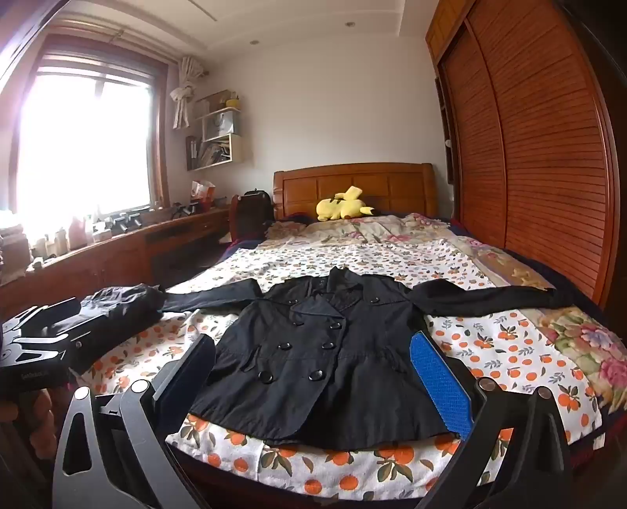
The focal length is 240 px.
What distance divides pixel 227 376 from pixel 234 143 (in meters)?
2.28

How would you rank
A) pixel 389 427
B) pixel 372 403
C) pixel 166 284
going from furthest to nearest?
pixel 166 284
pixel 372 403
pixel 389 427

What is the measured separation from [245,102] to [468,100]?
6.925 ft

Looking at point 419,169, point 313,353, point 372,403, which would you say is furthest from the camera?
point 419,169

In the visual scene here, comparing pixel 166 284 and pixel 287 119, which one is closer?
pixel 166 284

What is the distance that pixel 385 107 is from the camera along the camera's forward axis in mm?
1849

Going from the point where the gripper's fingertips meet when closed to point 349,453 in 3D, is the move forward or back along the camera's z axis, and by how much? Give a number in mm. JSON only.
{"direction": "forward", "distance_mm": 93}

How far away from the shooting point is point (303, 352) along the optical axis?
44.7cm

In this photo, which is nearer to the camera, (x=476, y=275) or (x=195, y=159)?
(x=476, y=275)

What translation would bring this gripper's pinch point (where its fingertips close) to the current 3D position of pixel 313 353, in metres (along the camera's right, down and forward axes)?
(-0.003, 0.130, 0.308)

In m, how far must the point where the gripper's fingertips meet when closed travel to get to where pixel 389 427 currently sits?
0.22

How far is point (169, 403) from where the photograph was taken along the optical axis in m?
0.06

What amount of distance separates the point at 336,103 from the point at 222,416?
244.6cm

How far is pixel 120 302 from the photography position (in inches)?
20.78

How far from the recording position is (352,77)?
1.81 m

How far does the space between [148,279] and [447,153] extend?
2614 mm

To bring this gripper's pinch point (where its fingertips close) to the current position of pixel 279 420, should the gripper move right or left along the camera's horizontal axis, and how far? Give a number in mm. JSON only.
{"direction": "left", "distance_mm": 49}

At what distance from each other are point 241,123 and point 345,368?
100.92 inches

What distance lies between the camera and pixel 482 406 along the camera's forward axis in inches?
1.98

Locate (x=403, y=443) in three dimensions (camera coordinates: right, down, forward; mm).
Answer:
(109, 217, 220)

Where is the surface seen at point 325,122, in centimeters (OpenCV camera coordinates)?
(10.9, -136.4, 200.9)

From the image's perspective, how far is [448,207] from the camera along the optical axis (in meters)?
2.00

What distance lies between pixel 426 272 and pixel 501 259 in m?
0.32

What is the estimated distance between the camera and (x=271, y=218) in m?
2.19

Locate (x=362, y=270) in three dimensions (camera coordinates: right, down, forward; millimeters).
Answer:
(189, 19, 933)

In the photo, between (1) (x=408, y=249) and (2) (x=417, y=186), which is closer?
(1) (x=408, y=249)

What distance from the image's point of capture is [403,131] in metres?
1.89
